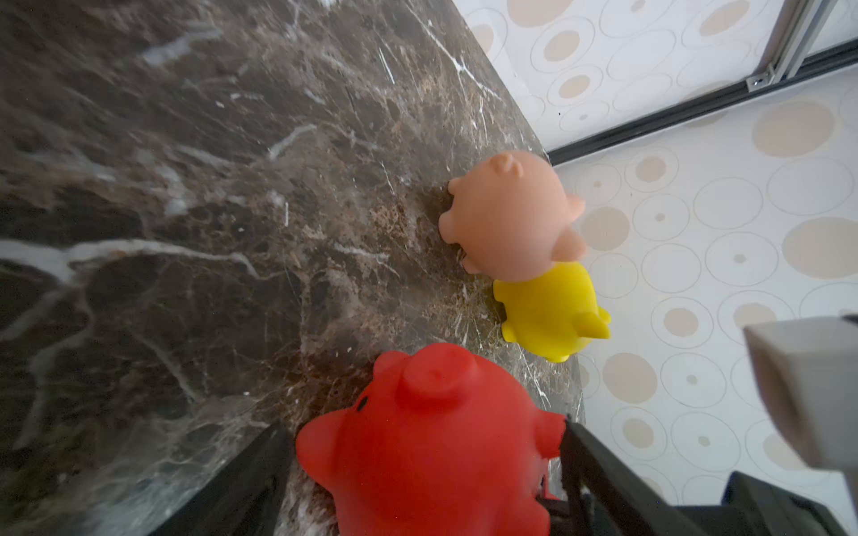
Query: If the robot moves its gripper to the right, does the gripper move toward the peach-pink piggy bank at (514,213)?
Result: Yes.
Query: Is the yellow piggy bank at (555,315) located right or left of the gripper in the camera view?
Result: right
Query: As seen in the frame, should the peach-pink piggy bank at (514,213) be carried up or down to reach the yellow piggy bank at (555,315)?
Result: down
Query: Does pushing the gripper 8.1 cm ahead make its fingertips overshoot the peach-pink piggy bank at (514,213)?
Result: No.
